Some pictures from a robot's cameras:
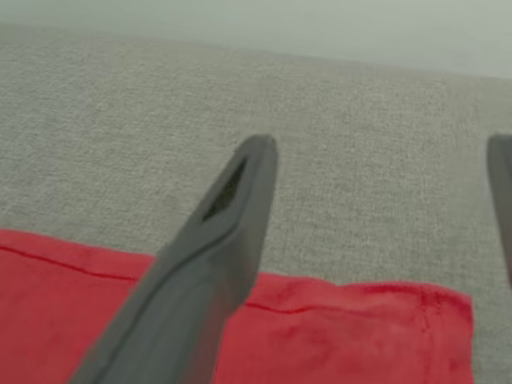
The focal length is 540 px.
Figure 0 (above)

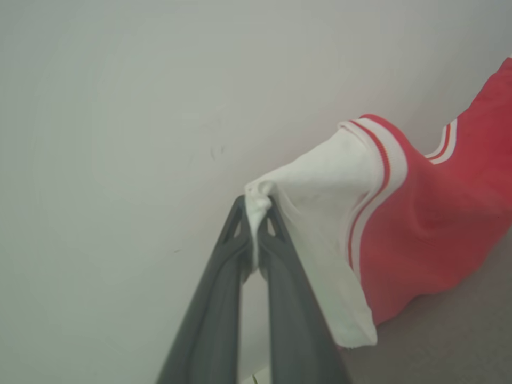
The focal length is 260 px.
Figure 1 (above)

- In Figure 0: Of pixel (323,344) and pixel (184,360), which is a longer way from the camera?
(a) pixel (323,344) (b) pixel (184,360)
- (a)
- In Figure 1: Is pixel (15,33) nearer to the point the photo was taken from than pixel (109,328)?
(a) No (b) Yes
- (b)
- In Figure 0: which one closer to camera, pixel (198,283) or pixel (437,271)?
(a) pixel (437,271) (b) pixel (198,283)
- (b)
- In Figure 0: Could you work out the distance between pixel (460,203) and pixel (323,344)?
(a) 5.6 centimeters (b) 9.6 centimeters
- (b)
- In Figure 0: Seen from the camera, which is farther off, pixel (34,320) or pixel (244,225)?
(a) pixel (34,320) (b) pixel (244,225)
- (a)
